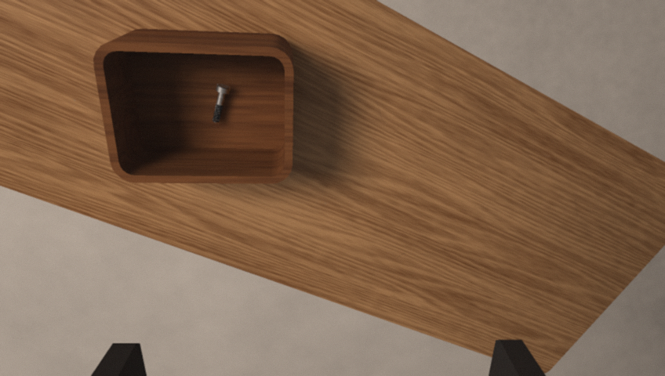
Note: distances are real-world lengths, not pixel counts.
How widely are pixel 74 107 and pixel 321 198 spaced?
18.6 centimetres

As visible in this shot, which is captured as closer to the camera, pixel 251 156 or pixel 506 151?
pixel 251 156

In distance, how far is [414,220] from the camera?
15.18 inches

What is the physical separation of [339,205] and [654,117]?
254mm

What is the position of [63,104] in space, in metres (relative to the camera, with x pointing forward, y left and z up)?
(0.320, 0.184, 0.057)

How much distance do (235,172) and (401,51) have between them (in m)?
0.141

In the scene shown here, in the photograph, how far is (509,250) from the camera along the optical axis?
407 mm

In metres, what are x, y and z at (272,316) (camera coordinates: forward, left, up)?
(0.418, 0.053, -0.115)

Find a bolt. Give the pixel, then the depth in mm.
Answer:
(220, 100), 318 mm

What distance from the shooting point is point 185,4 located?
29.9 centimetres

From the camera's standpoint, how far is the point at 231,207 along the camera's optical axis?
1.200 ft

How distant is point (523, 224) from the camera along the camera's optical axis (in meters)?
0.397

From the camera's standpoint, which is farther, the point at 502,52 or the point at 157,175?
the point at 502,52

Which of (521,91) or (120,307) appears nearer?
(521,91)

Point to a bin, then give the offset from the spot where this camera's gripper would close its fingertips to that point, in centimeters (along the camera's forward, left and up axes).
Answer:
(182,103), offset (21.0, 10.1, 10.1)

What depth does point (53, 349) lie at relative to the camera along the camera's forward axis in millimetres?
413

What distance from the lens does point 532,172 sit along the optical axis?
375mm

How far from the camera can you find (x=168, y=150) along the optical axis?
0.332 meters

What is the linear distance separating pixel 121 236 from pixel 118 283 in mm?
46
